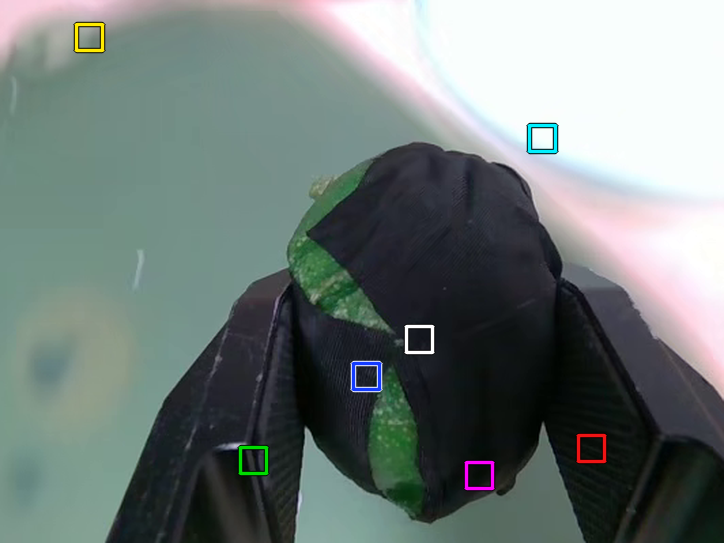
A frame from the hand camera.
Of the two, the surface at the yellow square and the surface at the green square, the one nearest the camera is the surface at the green square.
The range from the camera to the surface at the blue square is 69 mm.
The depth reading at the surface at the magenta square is 73 mm.
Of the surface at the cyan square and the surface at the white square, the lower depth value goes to the surface at the white square.
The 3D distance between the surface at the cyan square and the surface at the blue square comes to 162 mm.
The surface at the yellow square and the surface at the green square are 250 mm apart.
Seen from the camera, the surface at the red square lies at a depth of 71 mm.
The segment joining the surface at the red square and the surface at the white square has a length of 28 mm.
